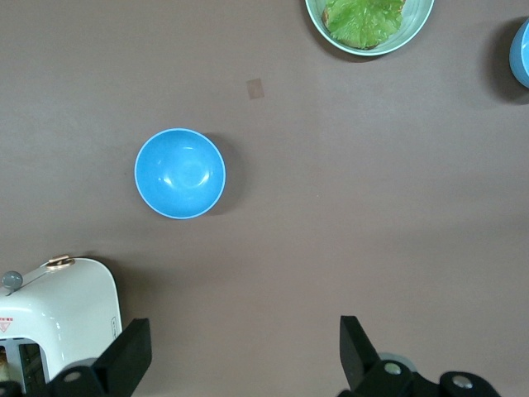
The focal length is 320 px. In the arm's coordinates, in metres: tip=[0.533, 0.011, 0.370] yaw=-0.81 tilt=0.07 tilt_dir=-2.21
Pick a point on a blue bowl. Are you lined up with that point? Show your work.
Blue bowl: at (178, 169)
Going straight down, the gripper lands at: (258, 203)
Error right in the image ≈ -0.127 m
Error up in the image ≈ 0.059 m
Image right, in the arm's axes = (cos(yaw), sin(yaw)) = (cos(-0.81), sin(-0.81)) = (0.689, -0.724)
Image up, in the arm's axes = (-sin(yaw), cos(yaw)) = (0.724, 0.689)
Move = error right × image right + error up × image up = -0.127 × (0.689, -0.724) + 0.059 × (0.724, 0.689) = (-0.045, 0.133) m
New position = tip + move = (0.533, 0.011) + (-0.045, 0.133) = (0.488, 0.144) m
Length of the move = √((-0.045)² + 0.133²) = 0.140 m
Lined up (within 0.02 m)? 0.140 ≥ 0.02, so no
